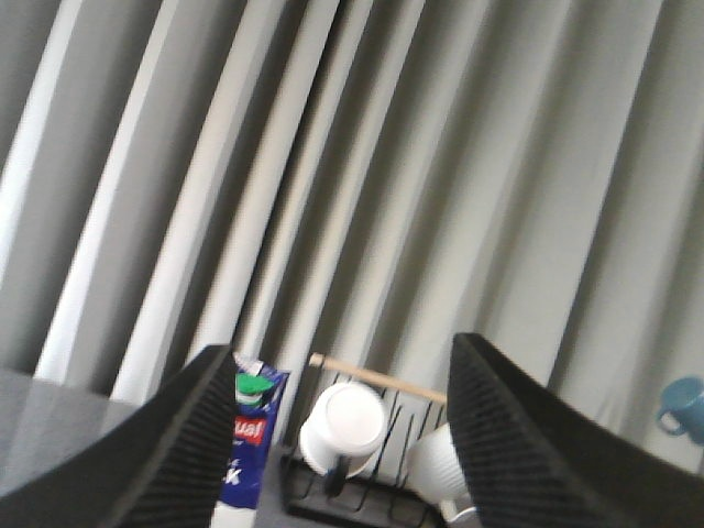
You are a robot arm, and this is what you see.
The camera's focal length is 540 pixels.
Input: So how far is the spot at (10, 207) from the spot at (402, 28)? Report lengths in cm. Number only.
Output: 60.8
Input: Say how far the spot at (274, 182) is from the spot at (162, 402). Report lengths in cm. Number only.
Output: 72.0
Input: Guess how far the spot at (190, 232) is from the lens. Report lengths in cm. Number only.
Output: 78.1
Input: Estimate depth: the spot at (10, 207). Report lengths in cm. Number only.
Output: 74.2
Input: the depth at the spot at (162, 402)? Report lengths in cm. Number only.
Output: 8.8
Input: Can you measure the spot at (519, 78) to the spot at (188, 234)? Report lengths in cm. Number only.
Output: 54.8
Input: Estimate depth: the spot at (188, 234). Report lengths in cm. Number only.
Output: 78.1
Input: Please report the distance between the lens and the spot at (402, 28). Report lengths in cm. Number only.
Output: 80.6
